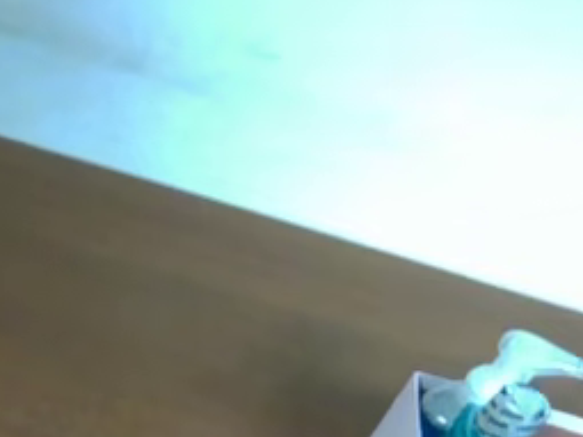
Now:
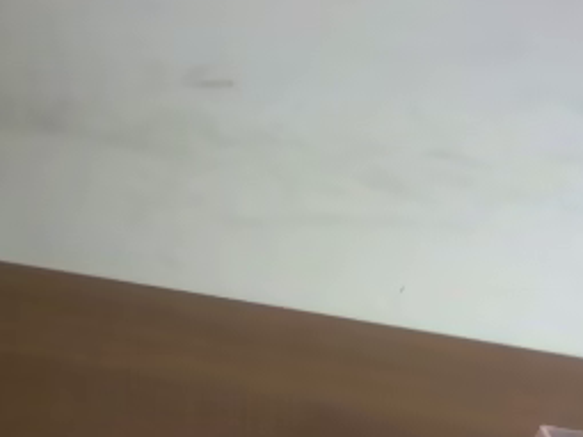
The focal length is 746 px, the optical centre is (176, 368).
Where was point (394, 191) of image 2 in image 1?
[388, 152]
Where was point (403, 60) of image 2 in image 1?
[410, 60]
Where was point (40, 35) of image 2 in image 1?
[134, 0]
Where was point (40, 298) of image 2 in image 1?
[113, 201]
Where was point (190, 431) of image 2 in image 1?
[212, 326]
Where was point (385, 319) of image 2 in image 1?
[367, 242]
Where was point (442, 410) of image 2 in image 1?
[387, 325]
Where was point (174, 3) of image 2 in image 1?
out of view
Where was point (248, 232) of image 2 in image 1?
[274, 166]
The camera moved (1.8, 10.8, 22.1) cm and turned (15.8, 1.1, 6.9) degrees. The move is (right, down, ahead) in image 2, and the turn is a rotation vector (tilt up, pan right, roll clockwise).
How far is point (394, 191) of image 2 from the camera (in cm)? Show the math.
Same point in image 1: (388, 152)
Lens distortion: small
Corrected for the turn = (388, 152) rotated by (-15.8, -1.1, -6.9) degrees = (350, 342)
Disparity in y = 342 − 191 = 151 px
Pixels from centre = 342 − 368 = -26 px
Depth = (focal length × move down − pixels from centre × move ahead) ÷ disparity = (746 × 10.8 − (-26) × 22.1) ÷ 151 = (8056.8 − (-574.6)) ÷ 151 = 8631.4 ÷ 151 = 57.2 cm
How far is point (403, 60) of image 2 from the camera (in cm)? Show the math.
Same point in image 1: (410, 60)
Lens distortion: small
Corrected for the turn = (410, 60) rotated by (-15.8, -1.1, -6.9) degrees = (354, 259)
Disparity in y = 259 − 60 = 199 px
Pixels from centre = 259 − 368 = -109 px
Depth = (focal length × move down − pixels from centre × move ahead) ÷ disparity = (746 × 10.8 − (-109) × 22.1) ÷ 199 = (8056.8 − (-2408.9)) ÷ 199 = 10465.7 ÷ 199 = 52.6 cm
